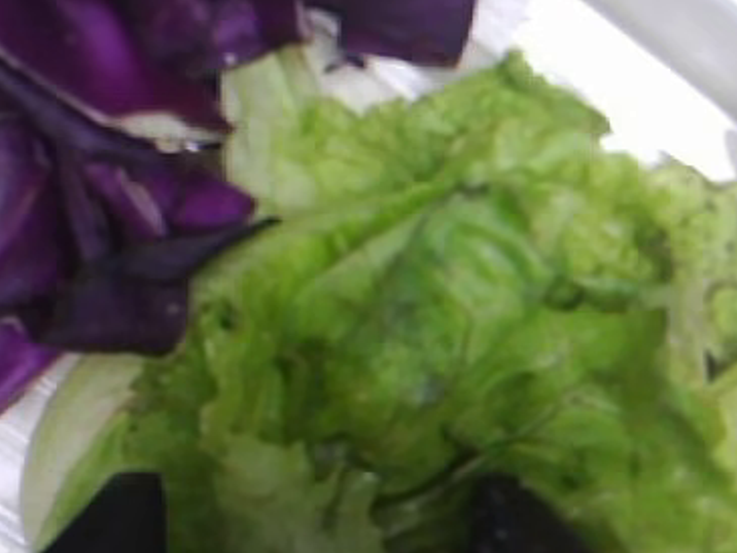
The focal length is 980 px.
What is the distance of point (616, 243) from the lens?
123 millimetres

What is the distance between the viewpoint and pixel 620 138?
0.427ft

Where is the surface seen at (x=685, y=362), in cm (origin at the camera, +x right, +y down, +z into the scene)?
(3.6, 1.0, 11.5)

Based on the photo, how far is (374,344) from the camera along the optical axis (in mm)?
109

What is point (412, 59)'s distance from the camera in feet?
0.408

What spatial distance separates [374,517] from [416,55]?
2.23 inches

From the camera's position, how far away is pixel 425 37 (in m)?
0.122

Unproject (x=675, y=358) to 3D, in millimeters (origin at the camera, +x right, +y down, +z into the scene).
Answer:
(35, 9, 114)

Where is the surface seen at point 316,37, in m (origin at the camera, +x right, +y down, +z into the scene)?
(-0.006, -0.029, 0.120)

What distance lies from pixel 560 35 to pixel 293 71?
35mm

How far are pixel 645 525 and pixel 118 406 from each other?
0.068 m

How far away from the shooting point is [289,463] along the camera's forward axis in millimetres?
109

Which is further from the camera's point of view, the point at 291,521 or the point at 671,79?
the point at 671,79

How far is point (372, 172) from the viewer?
0.122 meters

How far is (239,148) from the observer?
12.2 centimetres

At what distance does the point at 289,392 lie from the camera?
11.2cm

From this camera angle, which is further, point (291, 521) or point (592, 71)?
point (592, 71)

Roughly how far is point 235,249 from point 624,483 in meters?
0.053
